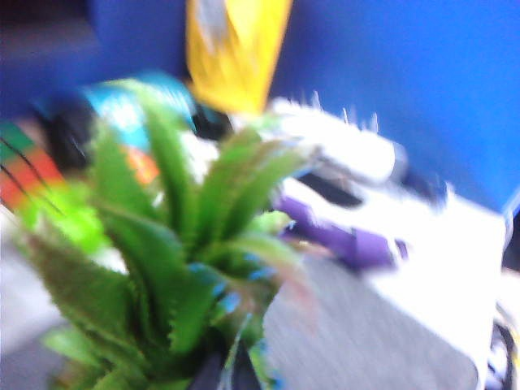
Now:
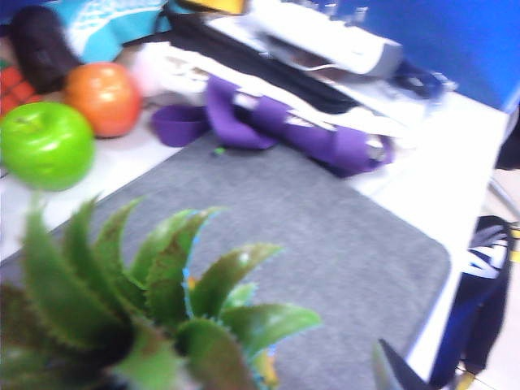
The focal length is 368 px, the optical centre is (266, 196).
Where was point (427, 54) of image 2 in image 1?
[427, 160]
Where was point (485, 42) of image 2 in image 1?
[481, 153]
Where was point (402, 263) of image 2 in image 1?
[428, 372]
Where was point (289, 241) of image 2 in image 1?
[311, 342]
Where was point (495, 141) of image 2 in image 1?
[497, 245]
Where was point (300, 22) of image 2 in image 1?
[318, 127]
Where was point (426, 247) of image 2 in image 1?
[450, 355]
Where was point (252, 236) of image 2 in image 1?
[272, 335]
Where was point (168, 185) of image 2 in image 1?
hidden
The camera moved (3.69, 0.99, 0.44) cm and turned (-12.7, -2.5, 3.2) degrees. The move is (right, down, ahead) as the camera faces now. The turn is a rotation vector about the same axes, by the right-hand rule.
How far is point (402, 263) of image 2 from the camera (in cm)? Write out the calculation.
Match in image 1: (428, 372)
Lens distortion: small
Corrected for the turn = (428, 372) rotated by (12.7, 2.5, -3.2) degrees = (442, 274)
Disparity in x = 442 − 402 = 40 px
Pixels from centre = 442 − 266 = 176 px
Depth = (focal length × move right − pixels from centre × move ahead) / disparity = (368 × 3.69 − 176 × 0.44) / 40 = (1357.92 − 77.44) / 40 = 1280.48 / 40 = 32.0 cm
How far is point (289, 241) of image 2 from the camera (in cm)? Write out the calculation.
Match in image 1: (311, 342)
Lens distortion: small
Corrected for the turn = (311, 342) rotated by (12.7, 2.5, -3.2) degrees = (330, 252)
Disparity in x = 330 − 289 = 41 px
Pixels from centre = 330 − 266 = 64 px
Depth = (focal length × move right − pixels from centre × move ahead) / disparity = (368 × 3.69 − 64 × 0.44) / 41 = (1357.92 − 28.16) / 41 = 1329.76 / 41 = 32.4 cm
